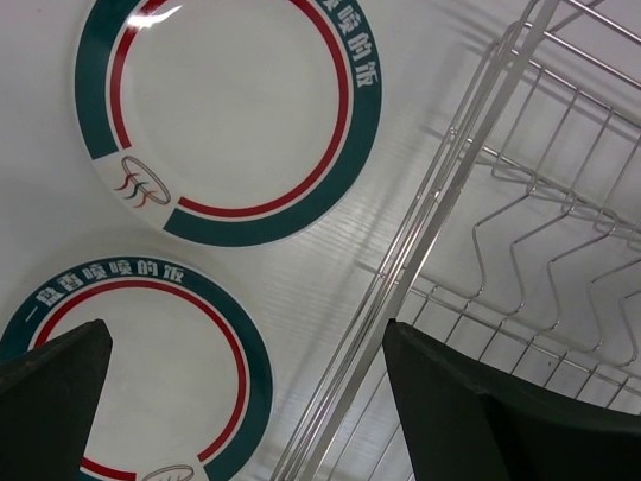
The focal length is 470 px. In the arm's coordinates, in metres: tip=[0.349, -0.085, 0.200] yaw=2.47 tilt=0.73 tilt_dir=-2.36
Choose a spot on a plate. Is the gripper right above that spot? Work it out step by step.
Plate: pixel (228, 102)
Going straight down, the gripper lands at: (226, 259)
Offset right in the picture ≈ 0.003 m
Offset up in the picture ≈ 0.107 m
Picture right, in the arm's axes = (cos(yaw), sin(yaw)) = (cos(2.47), sin(2.47)) = (-0.783, 0.622)
Picture up, in the arm's axes = (-sin(yaw), cos(yaw)) = (-0.622, -0.783)
Move = offset right × picture right + offset up × picture up = 0.003 × (-0.783, 0.622) + 0.107 × (-0.622, -0.783) = (-0.069, -0.082) m
New position = tip + move = (0.349, -0.085) + (-0.069, -0.082) = (0.280, -0.167) m
Length of the move = √((-0.069)² + (-0.082)²) = 0.107 m
Lined up (within 0.02 m)? 0.107 ≥ 0.02, so no
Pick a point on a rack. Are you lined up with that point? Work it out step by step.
Rack: pixel (526, 201)
Going straight down, the gripper lands at: (226, 259)
Offset right in the picture ≈ 0.226 m
Offset up in the picture ≈ 0.040 m
Picture right, in the arm's axes = (cos(yaw), sin(yaw)) = (cos(2.47), sin(2.47)) = (-0.783, 0.622)
Picture up, in the arm's axes = (-sin(yaw), cos(yaw)) = (-0.622, -0.783)
Move = offset right × picture right + offset up × picture up = 0.226 × (-0.783, 0.622) + 0.040 × (-0.622, -0.783) = (-0.202, 0.109) m
New position = tip + move = (0.349, -0.085) + (-0.202, 0.109) = (0.147, 0.024) m
Length of the move = √((-0.202)² + 0.109²) = 0.230 m
Lined up (within 0.02 m)? 0.230 ≥ 0.02, so no
